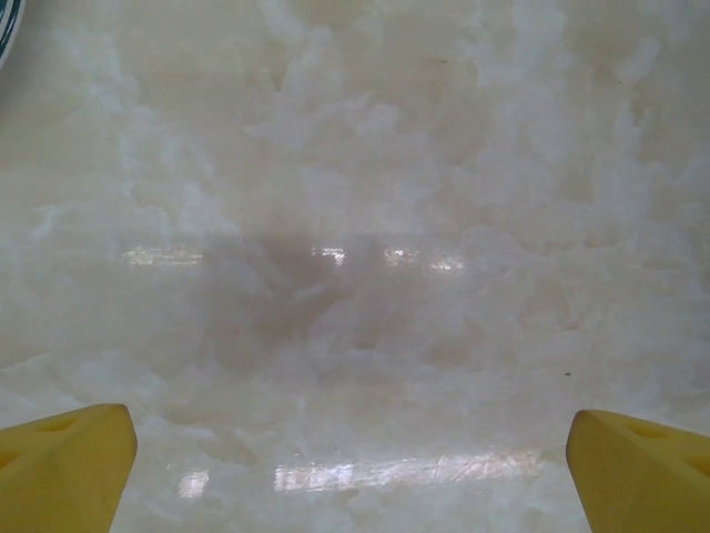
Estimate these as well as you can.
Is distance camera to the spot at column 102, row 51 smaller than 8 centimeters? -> No.
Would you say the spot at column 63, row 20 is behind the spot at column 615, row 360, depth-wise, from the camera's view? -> No.
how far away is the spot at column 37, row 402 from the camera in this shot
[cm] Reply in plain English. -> Maybe 19.8 centimeters.
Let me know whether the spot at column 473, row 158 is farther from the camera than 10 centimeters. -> Yes.
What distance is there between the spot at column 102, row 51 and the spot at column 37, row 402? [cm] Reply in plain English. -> My estimate is 15.8 centimeters.
